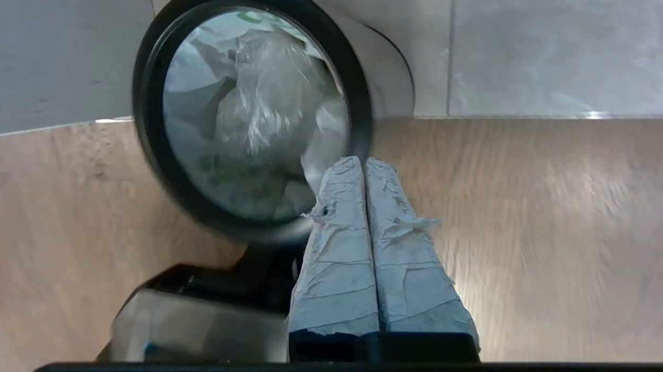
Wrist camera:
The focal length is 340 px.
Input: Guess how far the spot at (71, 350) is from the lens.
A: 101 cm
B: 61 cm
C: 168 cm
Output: A: 101 cm
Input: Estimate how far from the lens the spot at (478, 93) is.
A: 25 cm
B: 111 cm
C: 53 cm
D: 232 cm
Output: C: 53 cm
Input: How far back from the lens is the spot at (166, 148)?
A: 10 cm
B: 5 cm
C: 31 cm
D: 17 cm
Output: C: 31 cm
